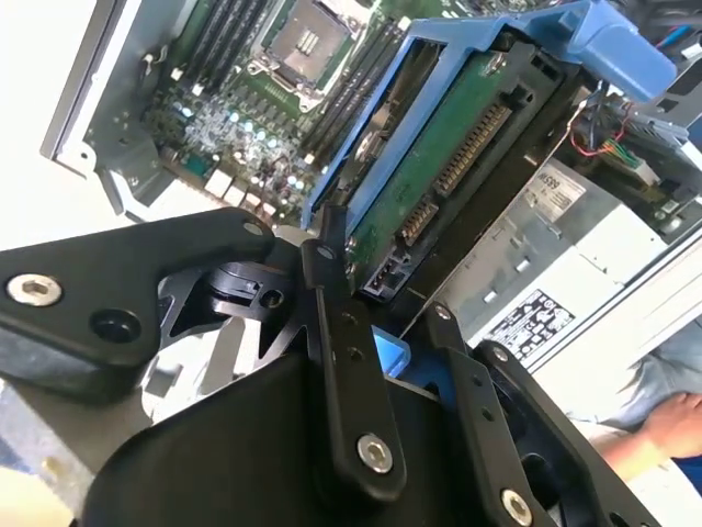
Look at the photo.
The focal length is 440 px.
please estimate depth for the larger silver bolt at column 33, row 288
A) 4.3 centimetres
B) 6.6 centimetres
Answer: B)
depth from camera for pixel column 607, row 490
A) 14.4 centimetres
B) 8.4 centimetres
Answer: B)
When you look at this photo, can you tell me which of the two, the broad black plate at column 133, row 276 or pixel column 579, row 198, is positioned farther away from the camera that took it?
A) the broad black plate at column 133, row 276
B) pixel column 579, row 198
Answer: B)
